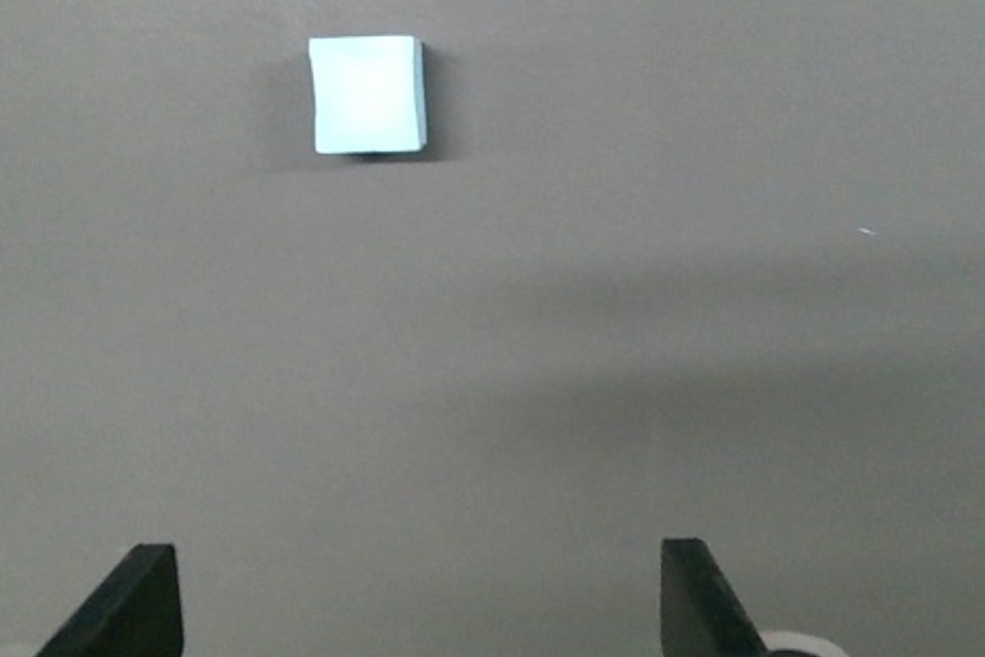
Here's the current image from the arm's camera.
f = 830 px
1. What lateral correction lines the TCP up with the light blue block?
50 millimetres left.
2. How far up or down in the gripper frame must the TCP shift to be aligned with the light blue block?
Target offset 150 millimetres up.
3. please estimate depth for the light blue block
Approximately 460 millimetres.
